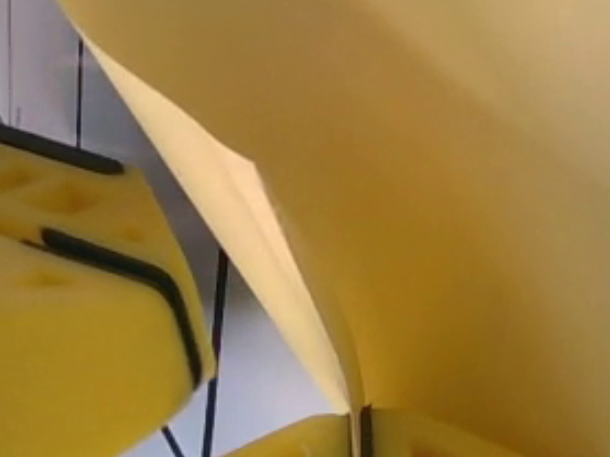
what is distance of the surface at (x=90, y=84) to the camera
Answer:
8.8 inches
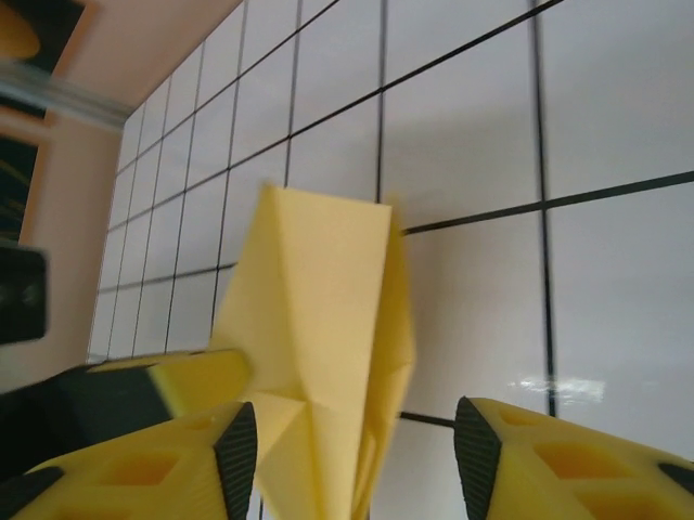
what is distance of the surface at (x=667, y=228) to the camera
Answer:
6.1 inches
